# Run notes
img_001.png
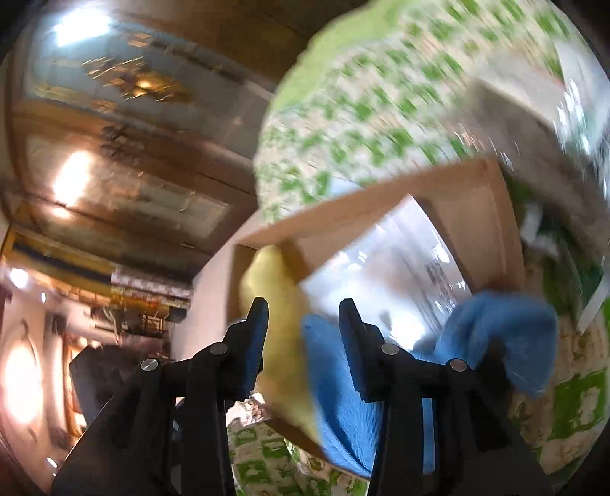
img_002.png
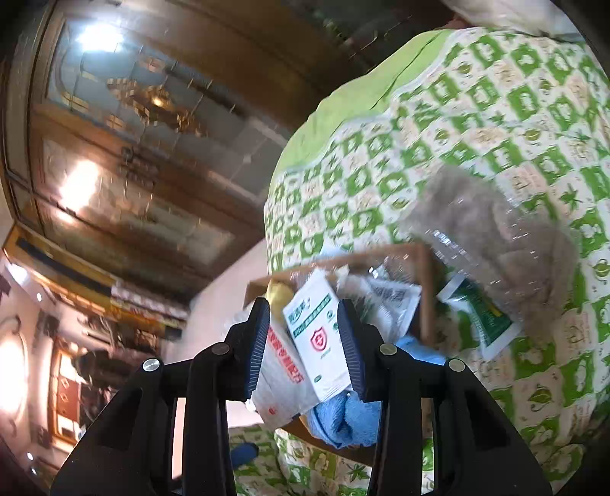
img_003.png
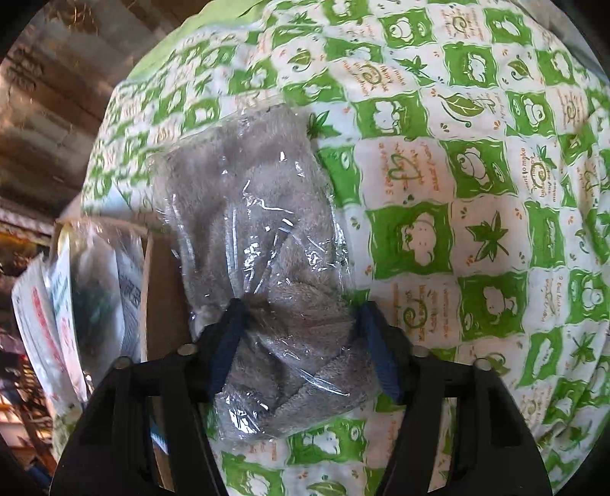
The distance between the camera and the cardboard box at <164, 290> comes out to 102 millimeters.
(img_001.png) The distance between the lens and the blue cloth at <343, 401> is 113 millimeters.
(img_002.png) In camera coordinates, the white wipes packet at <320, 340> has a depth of 198 millimeters.
